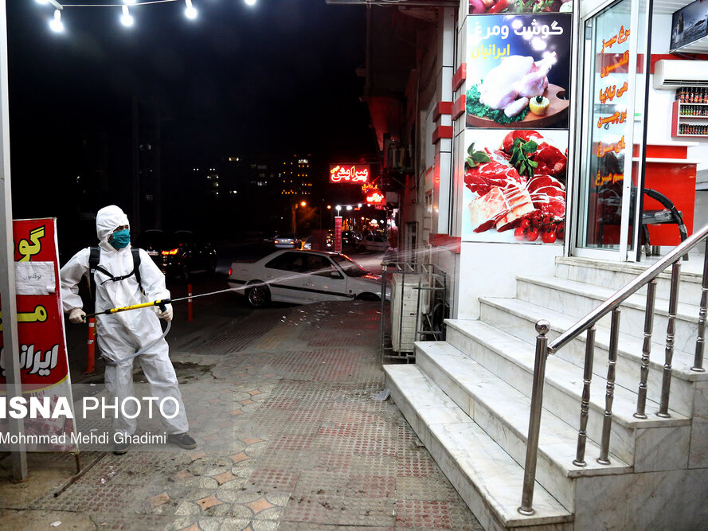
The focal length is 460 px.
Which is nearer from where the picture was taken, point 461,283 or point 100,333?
point 100,333

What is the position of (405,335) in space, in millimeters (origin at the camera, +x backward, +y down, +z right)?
(-6266, 956, 708)

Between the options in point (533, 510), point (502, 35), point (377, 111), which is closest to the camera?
point (533, 510)

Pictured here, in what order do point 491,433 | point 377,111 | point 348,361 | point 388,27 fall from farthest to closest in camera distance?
1. point 377,111
2. point 388,27
3. point 348,361
4. point 491,433

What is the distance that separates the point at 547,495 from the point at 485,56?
4.83 m

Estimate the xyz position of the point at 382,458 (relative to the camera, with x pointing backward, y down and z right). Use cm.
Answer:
(-378, 159, 24)

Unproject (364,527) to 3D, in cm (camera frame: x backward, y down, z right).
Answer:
(-289, 165, 7)

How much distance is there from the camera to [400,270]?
7211mm

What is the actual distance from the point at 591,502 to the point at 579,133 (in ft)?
14.1

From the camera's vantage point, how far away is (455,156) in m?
6.69

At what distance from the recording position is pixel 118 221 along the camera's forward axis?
13.2 ft

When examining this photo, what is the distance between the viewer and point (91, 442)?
13.4 ft

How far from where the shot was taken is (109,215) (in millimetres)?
4022

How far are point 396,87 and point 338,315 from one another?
417 inches

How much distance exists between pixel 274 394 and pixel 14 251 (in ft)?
9.44

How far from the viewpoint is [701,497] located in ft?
8.71

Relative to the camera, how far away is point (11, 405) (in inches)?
135

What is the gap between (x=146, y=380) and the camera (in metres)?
5.87

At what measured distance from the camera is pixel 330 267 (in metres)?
11.7

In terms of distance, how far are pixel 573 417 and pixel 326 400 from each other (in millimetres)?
2726

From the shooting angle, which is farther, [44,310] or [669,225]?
[669,225]

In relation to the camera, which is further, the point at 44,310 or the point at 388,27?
the point at 388,27

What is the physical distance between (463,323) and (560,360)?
164 cm
